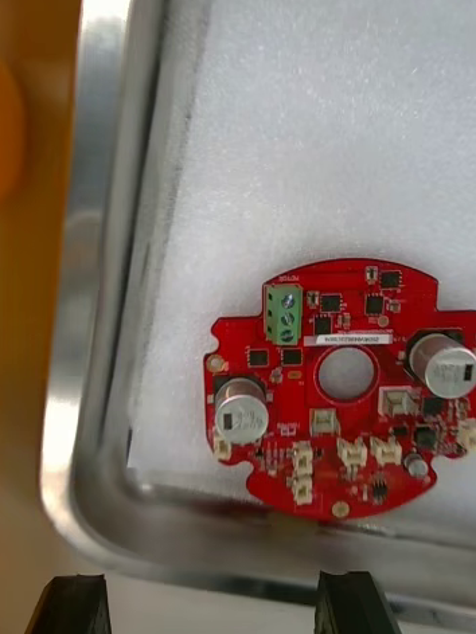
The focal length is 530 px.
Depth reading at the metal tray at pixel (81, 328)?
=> 14.4 centimetres
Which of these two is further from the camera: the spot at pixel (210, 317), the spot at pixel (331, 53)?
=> the spot at pixel (210, 317)
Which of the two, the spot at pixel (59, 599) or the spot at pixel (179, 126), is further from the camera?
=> the spot at pixel (179, 126)
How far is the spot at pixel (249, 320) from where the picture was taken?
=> 16.7 centimetres
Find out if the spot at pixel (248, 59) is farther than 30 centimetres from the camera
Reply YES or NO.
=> NO
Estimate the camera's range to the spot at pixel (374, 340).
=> 16.9 centimetres
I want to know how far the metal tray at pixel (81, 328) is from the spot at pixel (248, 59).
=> 8.5 centimetres
